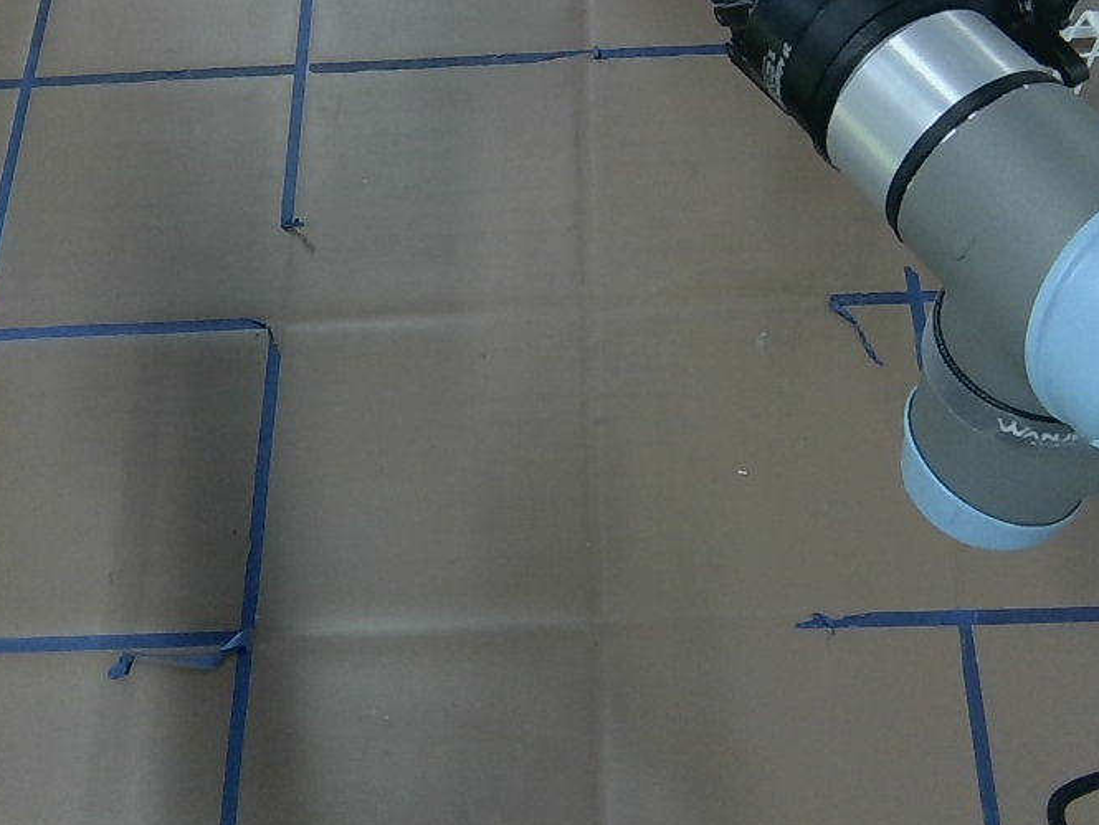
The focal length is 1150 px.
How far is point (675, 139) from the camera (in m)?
0.946
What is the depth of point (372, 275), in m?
0.908
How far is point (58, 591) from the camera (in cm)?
81.4
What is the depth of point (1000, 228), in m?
0.367
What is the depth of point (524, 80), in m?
0.978
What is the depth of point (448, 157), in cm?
95.1
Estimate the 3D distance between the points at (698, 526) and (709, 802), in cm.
18.0
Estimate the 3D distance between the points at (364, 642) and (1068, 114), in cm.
58.9
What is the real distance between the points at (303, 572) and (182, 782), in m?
0.153
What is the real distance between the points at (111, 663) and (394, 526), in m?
0.212
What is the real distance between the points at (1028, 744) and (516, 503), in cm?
37.2
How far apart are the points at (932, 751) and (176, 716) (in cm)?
49.9
